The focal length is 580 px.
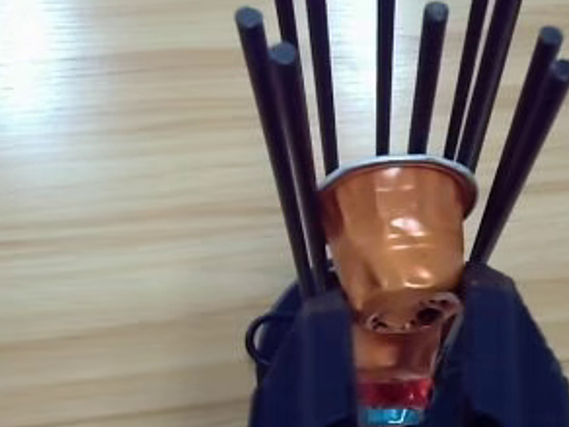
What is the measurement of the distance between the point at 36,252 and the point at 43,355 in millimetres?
54

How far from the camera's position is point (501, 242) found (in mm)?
288

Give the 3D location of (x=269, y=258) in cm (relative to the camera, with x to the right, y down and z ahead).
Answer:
(-0.7, 2.2, 29.5)

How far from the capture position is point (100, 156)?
1.102 feet

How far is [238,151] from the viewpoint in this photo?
0.33 m

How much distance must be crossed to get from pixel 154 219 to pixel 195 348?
73 mm

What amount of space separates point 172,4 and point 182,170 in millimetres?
121

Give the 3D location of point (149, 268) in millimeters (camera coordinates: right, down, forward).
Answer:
(-64, 27, 298)

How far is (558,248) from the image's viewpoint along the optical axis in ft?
0.93

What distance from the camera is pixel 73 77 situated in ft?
1.20

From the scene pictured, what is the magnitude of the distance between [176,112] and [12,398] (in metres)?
0.17

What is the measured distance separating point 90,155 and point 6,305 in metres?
0.09

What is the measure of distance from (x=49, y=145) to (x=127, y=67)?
0.06 metres

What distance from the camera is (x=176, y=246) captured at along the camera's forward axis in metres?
0.30

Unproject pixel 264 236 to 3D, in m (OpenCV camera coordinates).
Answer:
(-0.010, 0.012, 0.302)

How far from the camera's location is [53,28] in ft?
1.27

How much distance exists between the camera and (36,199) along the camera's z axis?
32.4cm

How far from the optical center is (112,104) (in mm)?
354
